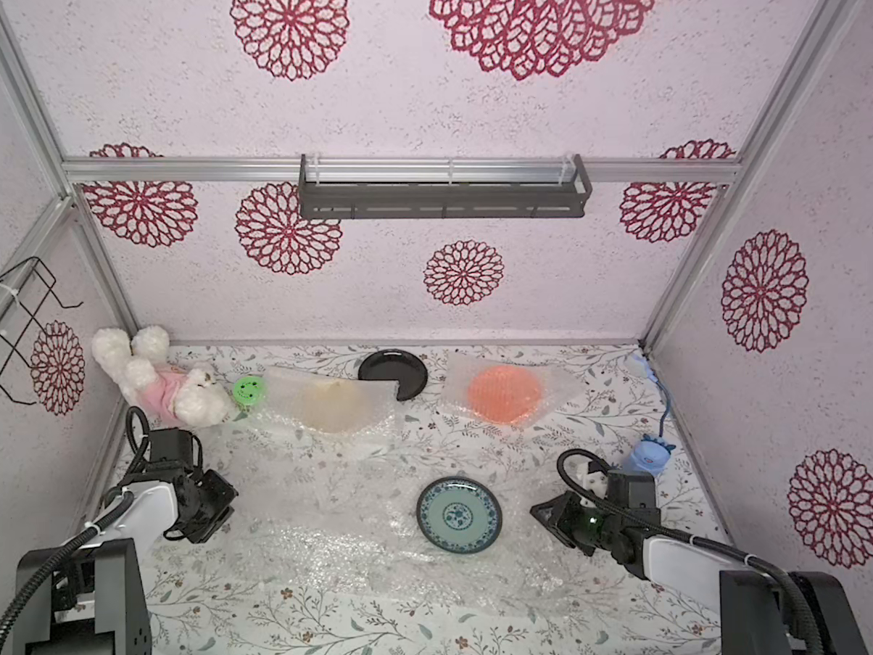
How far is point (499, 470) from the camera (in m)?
1.03
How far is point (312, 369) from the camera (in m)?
1.19
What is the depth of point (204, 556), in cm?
91.3
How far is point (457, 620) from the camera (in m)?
0.85
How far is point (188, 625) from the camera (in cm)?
84.5
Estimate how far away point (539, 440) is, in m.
1.07
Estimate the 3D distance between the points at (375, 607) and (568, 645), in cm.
30.1
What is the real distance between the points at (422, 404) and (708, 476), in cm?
58.1
